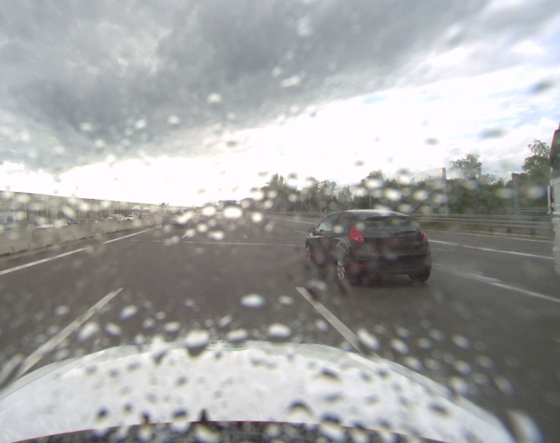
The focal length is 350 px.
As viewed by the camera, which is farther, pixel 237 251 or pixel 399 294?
pixel 237 251

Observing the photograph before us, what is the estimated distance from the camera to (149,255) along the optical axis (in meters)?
11.8

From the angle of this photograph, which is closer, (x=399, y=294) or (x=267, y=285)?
(x=399, y=294)

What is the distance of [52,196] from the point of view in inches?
2571

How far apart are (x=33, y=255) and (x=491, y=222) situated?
860 inches

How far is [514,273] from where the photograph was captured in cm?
885

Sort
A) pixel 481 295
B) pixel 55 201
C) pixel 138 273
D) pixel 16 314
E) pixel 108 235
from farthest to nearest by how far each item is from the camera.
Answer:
pixel 55 201 → pixel 108 235 → pixel 138 273 → pixel 481 295 → pixel 16 314

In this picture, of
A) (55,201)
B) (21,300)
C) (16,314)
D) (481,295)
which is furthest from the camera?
(55,201)

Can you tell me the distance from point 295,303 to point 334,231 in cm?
256

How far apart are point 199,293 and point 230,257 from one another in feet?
16.3

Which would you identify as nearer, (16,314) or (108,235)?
(16,314)

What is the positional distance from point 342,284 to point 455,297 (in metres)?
1.85

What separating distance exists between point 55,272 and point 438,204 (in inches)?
1993

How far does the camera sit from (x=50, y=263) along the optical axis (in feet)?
31.4

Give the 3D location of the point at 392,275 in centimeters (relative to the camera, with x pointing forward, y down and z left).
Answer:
(576, 78, -162)

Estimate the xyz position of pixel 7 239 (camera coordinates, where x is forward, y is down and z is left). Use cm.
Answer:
(1084, 66, 956)

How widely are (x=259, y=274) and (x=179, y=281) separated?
1.91 metres

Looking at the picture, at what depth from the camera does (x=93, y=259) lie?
10571 millimetres

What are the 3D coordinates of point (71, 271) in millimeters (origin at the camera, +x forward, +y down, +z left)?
(8401, 1299, 5457)

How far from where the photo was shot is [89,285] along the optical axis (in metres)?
6.81

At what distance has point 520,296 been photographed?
21.9 feet

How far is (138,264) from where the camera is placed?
9743mm

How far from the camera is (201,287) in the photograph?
6696 millimetres
